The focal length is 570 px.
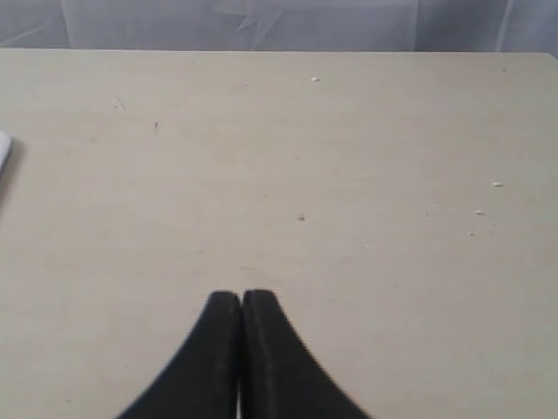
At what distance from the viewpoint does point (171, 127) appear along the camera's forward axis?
51.4 centimetres

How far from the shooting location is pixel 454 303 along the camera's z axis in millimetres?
361

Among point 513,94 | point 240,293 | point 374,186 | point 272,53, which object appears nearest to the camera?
point 240,293

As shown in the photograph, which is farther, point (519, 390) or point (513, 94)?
point (513, 94)

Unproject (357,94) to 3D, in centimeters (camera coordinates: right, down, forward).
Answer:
(7.9, -11.7, 58.1)

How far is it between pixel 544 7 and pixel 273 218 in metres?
0.540

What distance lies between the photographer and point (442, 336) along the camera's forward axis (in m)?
0.341

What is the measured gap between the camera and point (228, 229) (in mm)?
404

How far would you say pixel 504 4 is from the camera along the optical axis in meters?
0.737

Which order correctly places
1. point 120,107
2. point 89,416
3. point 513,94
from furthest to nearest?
1. point 513,94
2. point 120,107
3. point 89,416

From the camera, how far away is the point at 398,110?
558 mm

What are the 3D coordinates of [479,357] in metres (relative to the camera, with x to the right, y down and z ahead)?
(0.111, 0.081, 0.331)

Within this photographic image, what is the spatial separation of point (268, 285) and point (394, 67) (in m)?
0.370

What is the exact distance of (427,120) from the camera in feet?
1.782

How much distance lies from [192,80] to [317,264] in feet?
0.976

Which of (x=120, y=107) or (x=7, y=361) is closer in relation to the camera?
(x=7, y=361)

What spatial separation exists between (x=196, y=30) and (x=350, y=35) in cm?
20.5

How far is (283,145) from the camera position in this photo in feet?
1.636

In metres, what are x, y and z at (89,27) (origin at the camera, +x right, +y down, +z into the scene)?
(-0.255, -0.246, 0.748)

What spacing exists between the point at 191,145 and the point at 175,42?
32.3 centimetres

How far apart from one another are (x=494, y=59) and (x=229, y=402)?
2.180ft

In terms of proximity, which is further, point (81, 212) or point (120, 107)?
point (120, 107)

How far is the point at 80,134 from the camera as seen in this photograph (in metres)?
0.499
